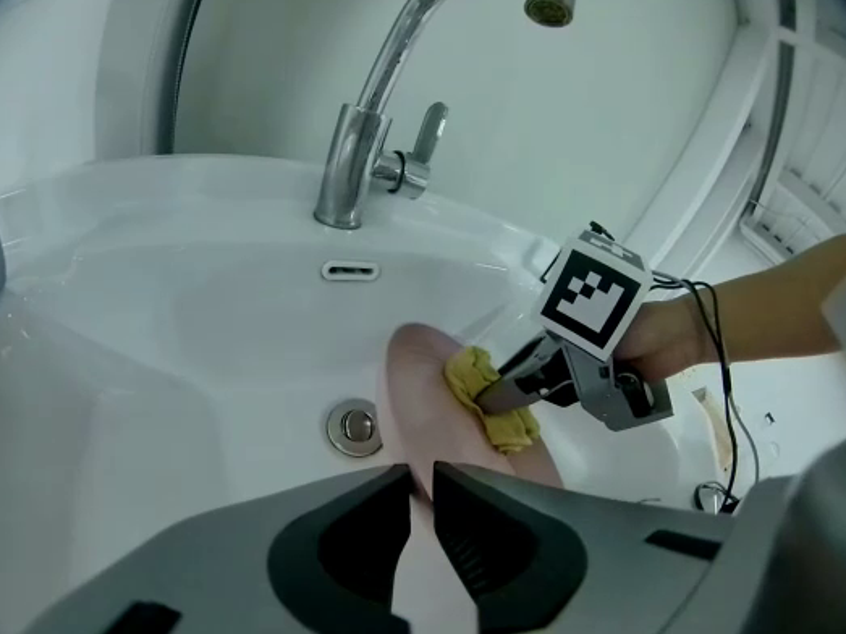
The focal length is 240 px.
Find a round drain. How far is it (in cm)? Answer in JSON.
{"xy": [351, 431], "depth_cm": 22.9}
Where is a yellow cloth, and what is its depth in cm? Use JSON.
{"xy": [469, 369], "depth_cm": 25.1}
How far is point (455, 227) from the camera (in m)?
0.332
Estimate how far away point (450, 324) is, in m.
0.320
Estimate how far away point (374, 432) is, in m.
0.237
